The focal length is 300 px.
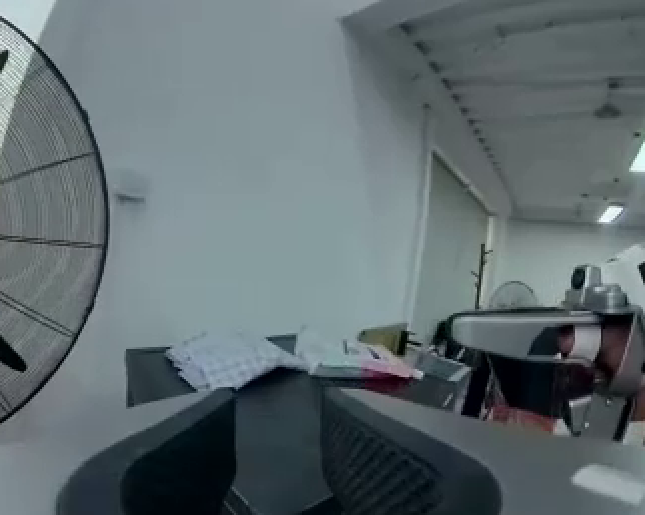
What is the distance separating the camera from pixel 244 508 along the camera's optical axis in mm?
244

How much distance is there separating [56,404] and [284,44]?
4.991 ft

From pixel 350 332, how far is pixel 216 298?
0.89 meters

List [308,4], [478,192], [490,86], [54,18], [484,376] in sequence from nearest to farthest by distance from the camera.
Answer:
[54,18] → [308,4] → [490,86] → [484,376] → [478,192]

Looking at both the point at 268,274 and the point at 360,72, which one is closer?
the point at 268,274

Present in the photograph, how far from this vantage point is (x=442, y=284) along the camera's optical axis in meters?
3.38

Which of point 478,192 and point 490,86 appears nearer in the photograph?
point 490,86

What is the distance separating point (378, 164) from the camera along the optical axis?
1.69 metres

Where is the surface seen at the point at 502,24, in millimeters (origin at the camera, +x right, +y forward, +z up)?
(1109, 1405, 1341)

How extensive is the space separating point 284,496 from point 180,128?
3.104 feet

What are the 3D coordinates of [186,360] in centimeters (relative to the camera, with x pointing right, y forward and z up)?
(-24.8, 50.7, -19.5)

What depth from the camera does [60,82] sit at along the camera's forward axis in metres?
0.38

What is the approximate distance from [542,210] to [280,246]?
5913 millimetres

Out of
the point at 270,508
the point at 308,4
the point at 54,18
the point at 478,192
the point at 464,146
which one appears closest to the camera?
the point at 270,508

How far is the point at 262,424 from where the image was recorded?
15.64 inches

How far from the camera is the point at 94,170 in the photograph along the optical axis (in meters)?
0.48

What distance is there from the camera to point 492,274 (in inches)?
199.70

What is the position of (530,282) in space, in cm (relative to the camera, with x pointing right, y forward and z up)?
(387.8, 519.3, -47.4)

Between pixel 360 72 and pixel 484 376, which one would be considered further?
pixel 484 376

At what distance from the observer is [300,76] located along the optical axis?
3.819 feet

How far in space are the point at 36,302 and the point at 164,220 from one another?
1.495ft

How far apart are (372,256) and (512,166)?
3.11m

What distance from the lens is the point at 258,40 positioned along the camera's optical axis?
98.3 centimetres
